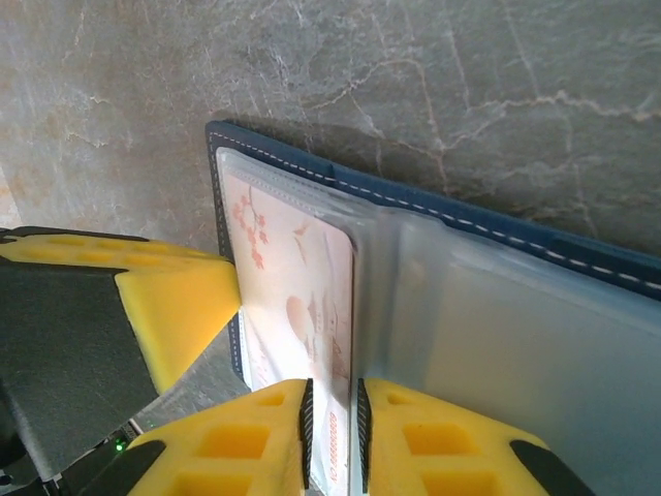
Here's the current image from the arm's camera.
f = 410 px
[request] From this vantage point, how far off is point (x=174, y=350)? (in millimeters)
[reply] 110 mm.
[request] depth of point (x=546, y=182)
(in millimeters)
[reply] 64 mm.
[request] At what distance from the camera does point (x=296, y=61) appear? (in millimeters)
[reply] 92 mm.
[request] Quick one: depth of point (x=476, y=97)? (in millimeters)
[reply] 67 mm.
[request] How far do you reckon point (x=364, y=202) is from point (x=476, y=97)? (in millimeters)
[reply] 29 mm.
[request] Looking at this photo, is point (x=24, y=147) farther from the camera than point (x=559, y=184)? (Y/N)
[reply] Y.
